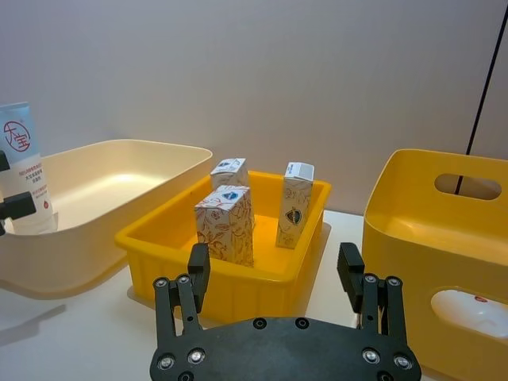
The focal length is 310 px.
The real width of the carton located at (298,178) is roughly 3.4cm.
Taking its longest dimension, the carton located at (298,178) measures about 11.1cm.
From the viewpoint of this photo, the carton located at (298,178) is 36.9cm away.
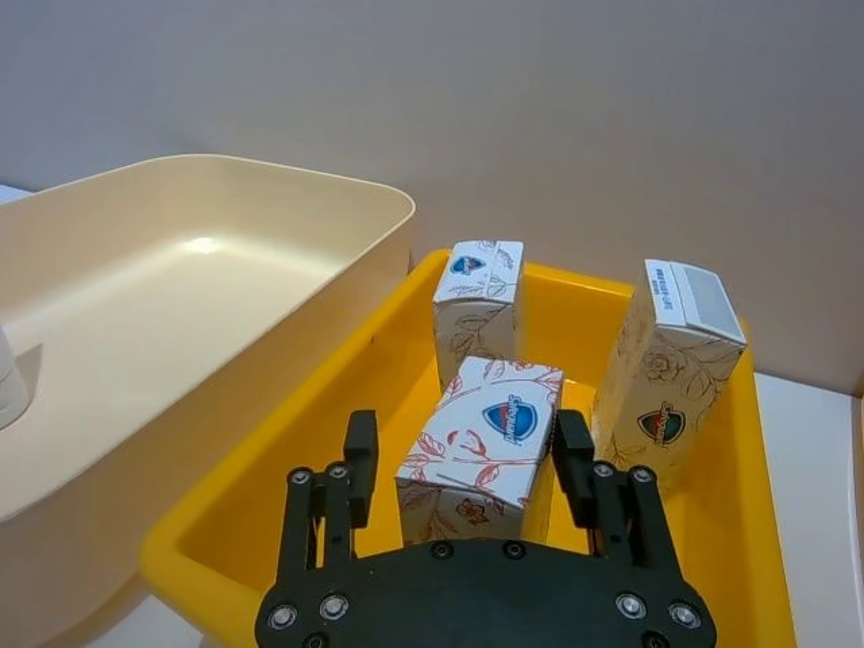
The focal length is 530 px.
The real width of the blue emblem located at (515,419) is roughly 1.3cm.
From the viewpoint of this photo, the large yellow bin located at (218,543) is 17.3cm away.
